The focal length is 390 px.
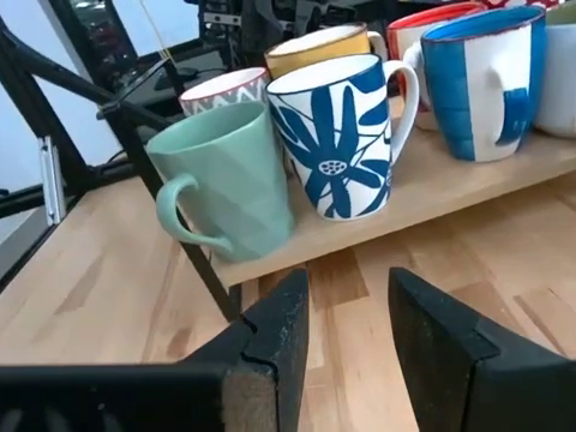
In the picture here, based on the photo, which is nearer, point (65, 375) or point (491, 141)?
point (65, 375)

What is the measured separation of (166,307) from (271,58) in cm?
23.7

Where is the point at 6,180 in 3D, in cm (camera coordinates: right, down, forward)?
(-185.3, -23.3, 270.0)

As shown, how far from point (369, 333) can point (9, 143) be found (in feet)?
10.21

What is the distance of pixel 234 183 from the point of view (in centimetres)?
25.5

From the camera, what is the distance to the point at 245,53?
45.8 cm

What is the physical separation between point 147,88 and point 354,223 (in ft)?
3.19

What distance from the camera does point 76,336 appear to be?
360mm

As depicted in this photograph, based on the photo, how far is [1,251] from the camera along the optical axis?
2.81 metres

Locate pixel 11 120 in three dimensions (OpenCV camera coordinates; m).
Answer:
(-1.798, -0.622, 2.665)

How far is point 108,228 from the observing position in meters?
0.55

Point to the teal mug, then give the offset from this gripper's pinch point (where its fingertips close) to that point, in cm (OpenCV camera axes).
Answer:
[225, 180], offset (-5.8, -4.1, 14.5)

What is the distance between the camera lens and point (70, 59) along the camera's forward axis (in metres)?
3.17

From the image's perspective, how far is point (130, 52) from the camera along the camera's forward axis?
119.95 inches

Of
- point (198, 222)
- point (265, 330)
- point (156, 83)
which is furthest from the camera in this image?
point (156, 83)

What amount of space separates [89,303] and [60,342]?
5.0 centimetres

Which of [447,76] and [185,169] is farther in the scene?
[447,76]

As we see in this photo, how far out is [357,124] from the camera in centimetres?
25.3
